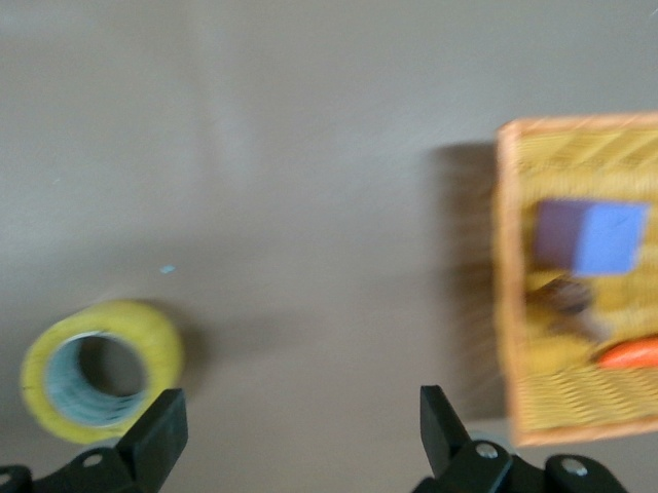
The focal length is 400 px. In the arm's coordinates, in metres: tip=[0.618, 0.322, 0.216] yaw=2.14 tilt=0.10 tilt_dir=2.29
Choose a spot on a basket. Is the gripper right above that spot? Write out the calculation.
Basket: pixel (562, 400)
Going straight down, the gripper lands at: (295, 289)
Offset right in the picture ≈ 0.252 m
Offset up in the picture ≈ -0.111 m
Picture right, in the arm's axes = (cos(yaw), sin(yaw)) = (cos(2.14), sin(2.14)) = (-0.539, 0.842)
Picture up, in the arm's axes = (-sin(yaw), cos(yaw)) = (-0.842, -0.539)
Move = offset right · picture right + offset up · picture up = 0.252 · (-0.539, 0.842) + (-0.111) · (-0.842, -0.539) = (-0.042, 0.272) m
Target = tip + move = (0.618, 0.322) + (-0.042, 0.272) = (0.576, 0.594) m
Distance to move = √((-0.042)² + 0.272²) = 0.275 m
Lined up (within 0.02 m)? 0.275 ≥ 0.02, so no
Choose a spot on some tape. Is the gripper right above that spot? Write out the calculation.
Tape: pixel (83, 415)
Going straight down, the gripper lands at: (295, 289)
Offset right in the picture ≈ -0.180 m
Offset up in the picture ≈ -0.094 m
Picture right, in the arm's axes = (cos(yaw), sin(yaw)) = (cos(2.14), sin(2.14)) = (-0.539, 0.842)
Picture up, in the arm's axes = (-sin(yaw), cos(yaw)) = (-0.842, -0.539)
Move = offset right · picture right + offset up · picture up = -0.180 · (-0.539, 0.842) + (-0.094) · (-0.842, -0.539) = (0.176, -0.101) m
Target = tip + move = (0.618, 0.322) + (0.176, -0.101) = (0.794, 0.221) m
Distance to move = √(0.176² + (-0.101)²) = 0.203 m
Lined up (within 0.02 m)? 0.203 ≥ 0.02, so no
